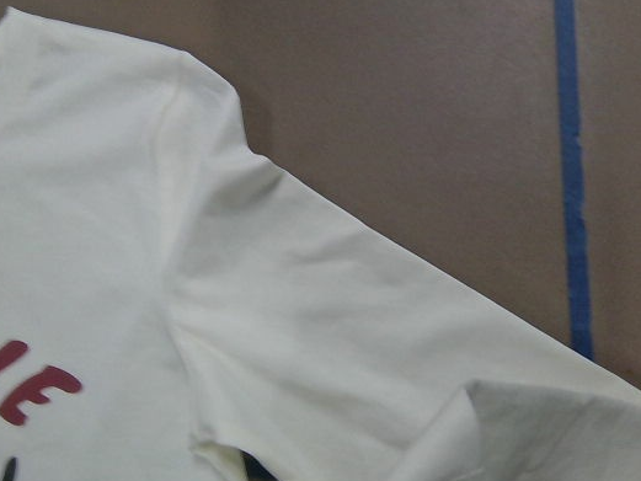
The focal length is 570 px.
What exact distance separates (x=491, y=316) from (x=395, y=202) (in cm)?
8.2

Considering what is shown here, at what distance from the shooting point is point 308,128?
0.342m

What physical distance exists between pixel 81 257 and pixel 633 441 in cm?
31.1

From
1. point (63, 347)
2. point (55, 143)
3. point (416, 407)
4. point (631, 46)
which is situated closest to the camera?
point (416, 407)

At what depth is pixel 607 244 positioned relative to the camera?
30.1cm

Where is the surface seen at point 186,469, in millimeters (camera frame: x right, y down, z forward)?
(-74, 127, 308)

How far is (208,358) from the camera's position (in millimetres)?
324

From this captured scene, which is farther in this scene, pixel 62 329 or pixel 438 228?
pixel 62 329

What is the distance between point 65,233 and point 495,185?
10.16 inches

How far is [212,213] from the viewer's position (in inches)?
12.81

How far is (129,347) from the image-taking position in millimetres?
335

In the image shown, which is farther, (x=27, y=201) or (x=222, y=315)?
(x=27, y=201)

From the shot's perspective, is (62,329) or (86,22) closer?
(62,329)

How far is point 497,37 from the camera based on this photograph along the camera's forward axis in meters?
0.329

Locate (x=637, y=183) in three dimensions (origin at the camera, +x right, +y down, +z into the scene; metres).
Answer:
(0.165, -0.029, 0.303)

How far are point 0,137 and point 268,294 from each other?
21.9cm

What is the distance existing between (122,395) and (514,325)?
226 mm

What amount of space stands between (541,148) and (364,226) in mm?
104

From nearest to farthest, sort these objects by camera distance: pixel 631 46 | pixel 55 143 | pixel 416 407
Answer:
1. pixel 416 407
2. pixel 631 46
3. pixel 55 143

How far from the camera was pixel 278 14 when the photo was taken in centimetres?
35.8

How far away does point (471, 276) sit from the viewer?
12.23 inches

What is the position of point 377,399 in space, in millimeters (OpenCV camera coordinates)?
(29, 83, 295)

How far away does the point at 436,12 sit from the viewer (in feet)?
1.111
